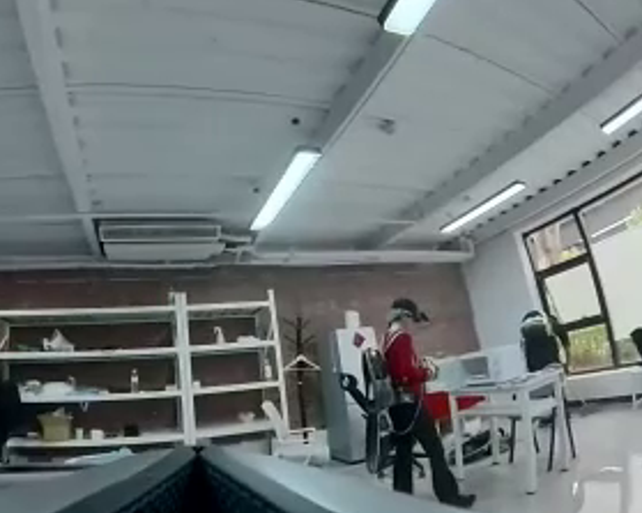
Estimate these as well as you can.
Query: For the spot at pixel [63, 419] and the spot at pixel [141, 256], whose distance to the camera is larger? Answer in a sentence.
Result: That would be the spot at pixel [141, 256].
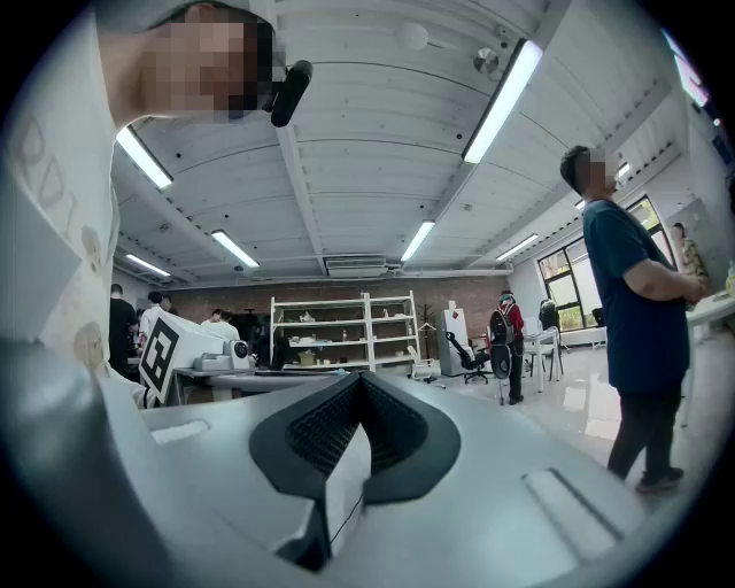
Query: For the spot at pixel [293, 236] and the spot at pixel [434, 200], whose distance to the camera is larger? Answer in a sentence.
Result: That would be the spot at pixel [293, 236].
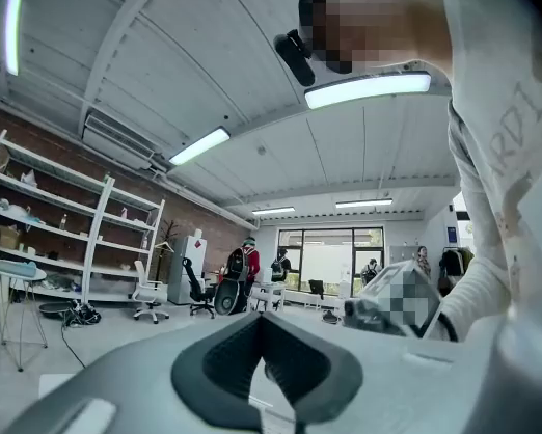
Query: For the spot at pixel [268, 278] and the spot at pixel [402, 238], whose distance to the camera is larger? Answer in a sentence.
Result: That would be the spot at pixel [402, 238].
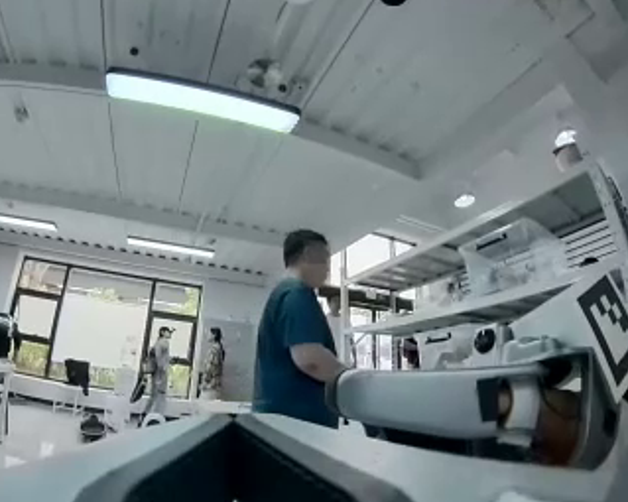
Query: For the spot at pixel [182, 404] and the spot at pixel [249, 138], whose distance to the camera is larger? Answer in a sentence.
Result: That would be the spot at pixel [182, 404].
